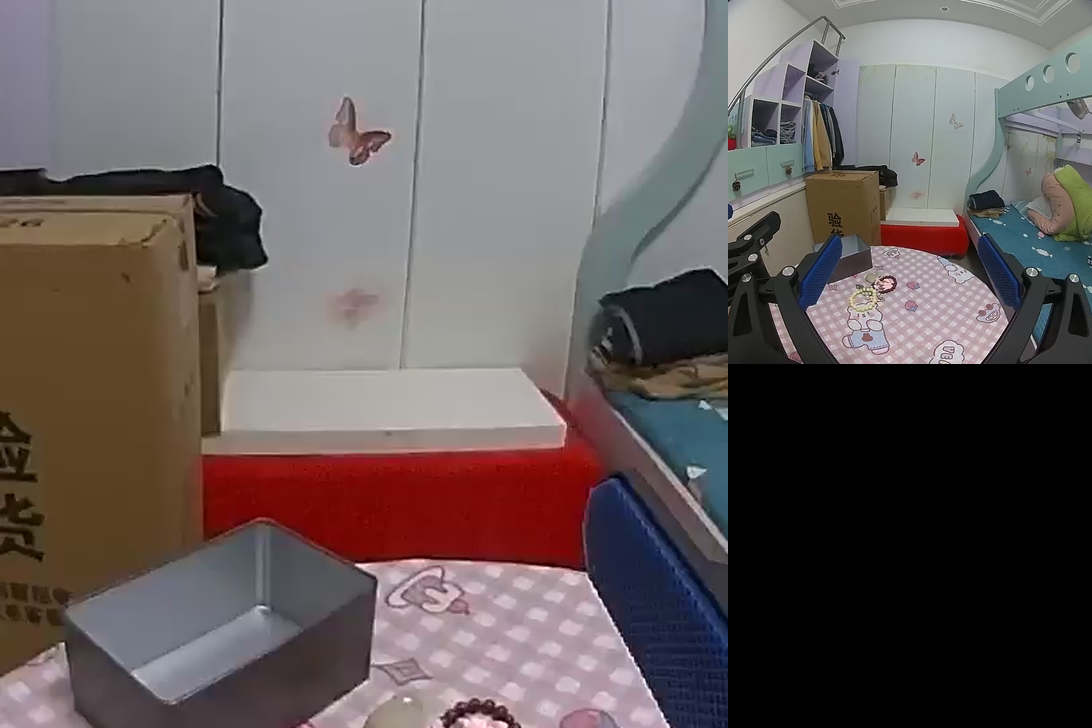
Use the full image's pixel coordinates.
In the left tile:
In this image, is pixel (108, 57) over 3 feet away from the camera? Return JSON. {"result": true}
Tell me how far into the scene pixel (524, 362) sits, measured from the camera. Measure in feet. Return JSON. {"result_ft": 6.0}
How far into the scene is pixel (47, 578), counting from the camera in feet? Return JSON. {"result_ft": 3.5}
I want to know how far pixel (141, 236) is from the camera. Measure in feet. Return JSON. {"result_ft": 3.1}
Which lies at a shorter distance from the camera: pixel (272, 479) or pixel (440, 253)? Return JSON. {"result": "pixel (272, 479)"}
Give me the range from the camera to pixel (17, 90). Measure in feet. Return JSON. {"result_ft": 4.7}
How distant is pixel (108, 57) from pixel (141, 236) in feet? Return JSON. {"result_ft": 2.5}
